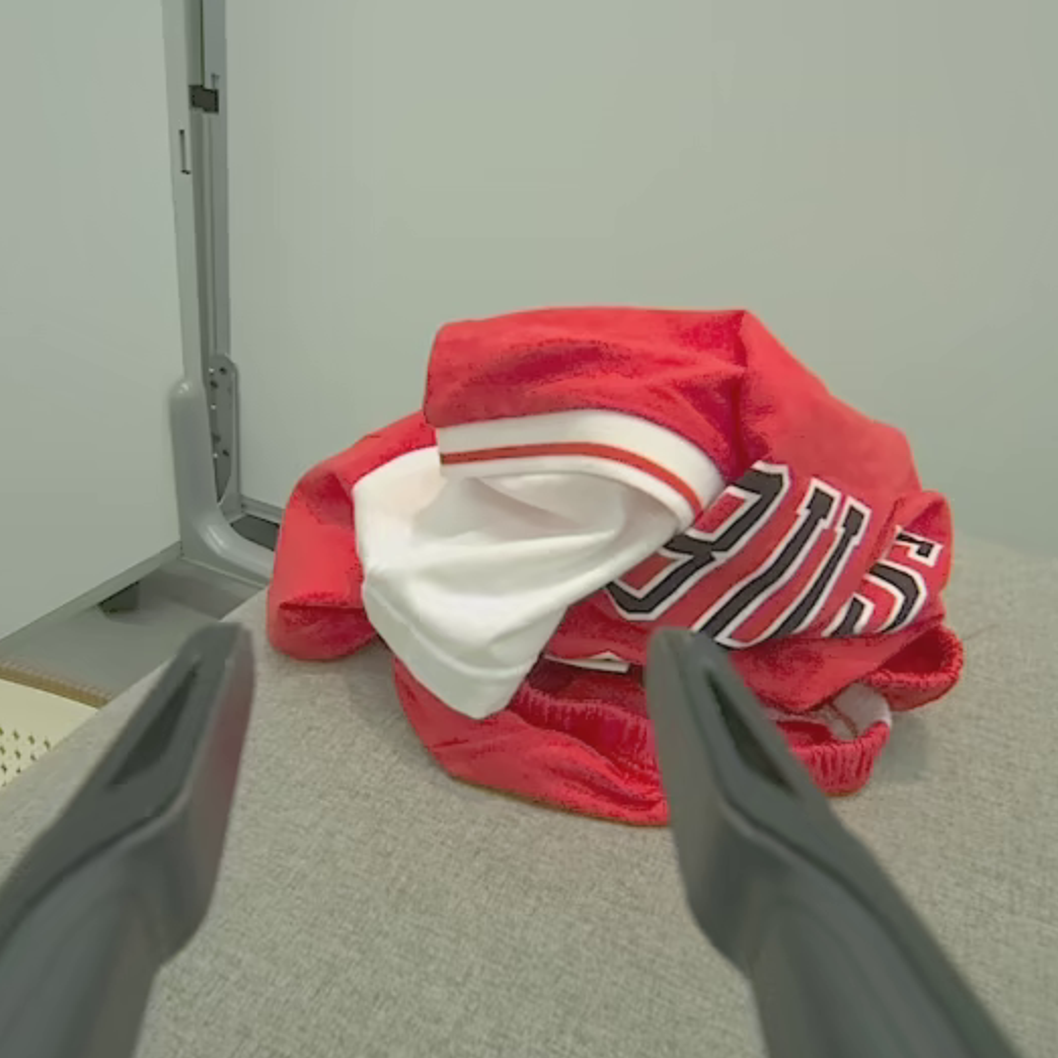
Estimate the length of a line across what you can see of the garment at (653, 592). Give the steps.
True size: about 16.8 cm
Opposite edges: (422, 408), (870, 764)
Size in the image = sqrt((870 - 422)^2 + (764 - 408)^2) = 572 px
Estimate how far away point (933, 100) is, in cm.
66.1
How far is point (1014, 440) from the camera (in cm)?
72.3
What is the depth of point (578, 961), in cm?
25.0
